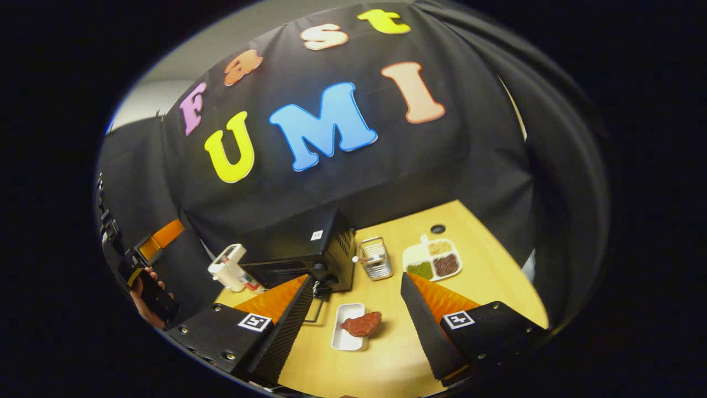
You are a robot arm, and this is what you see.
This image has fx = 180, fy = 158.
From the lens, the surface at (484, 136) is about 50.3 centimetres away.
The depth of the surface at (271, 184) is 69.2 centimetres.
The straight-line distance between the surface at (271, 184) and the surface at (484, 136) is 89.4 centimetres.
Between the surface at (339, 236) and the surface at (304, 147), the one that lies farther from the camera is the surface at (304, 147).
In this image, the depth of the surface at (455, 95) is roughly 47.3 centimetres.
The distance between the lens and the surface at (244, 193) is 71.0 centimetres.
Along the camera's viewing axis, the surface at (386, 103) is 53.6 centimetres out.
